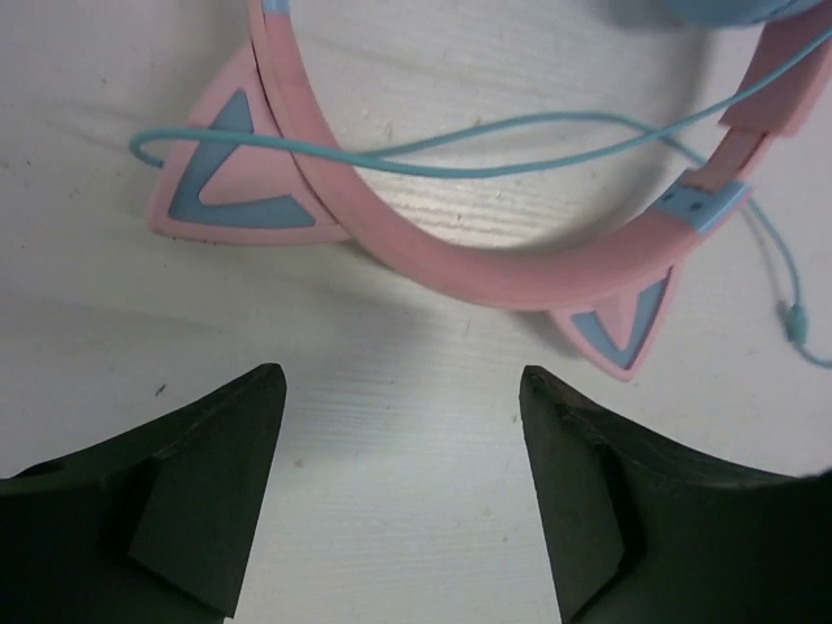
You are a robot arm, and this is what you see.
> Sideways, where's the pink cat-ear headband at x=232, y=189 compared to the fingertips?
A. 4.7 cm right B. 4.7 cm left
B
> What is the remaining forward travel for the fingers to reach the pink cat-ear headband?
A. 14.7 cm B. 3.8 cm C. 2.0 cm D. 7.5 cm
B
